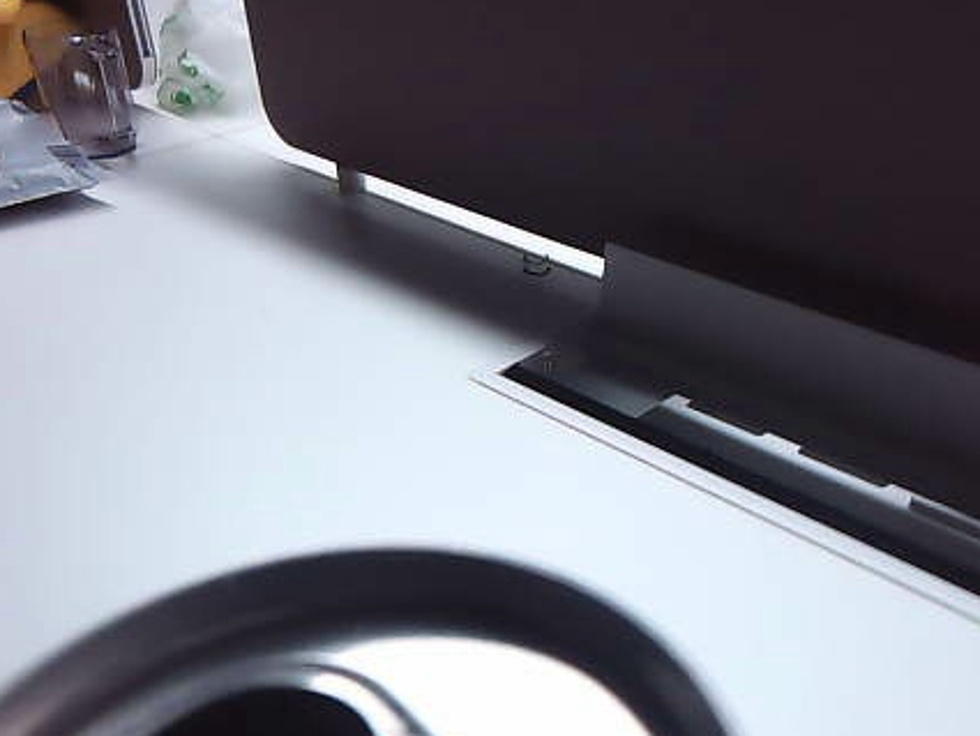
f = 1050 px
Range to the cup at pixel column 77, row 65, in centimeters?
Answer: Roughly 92.3 centimeters from the viewpoint.
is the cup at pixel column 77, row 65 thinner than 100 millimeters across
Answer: yes
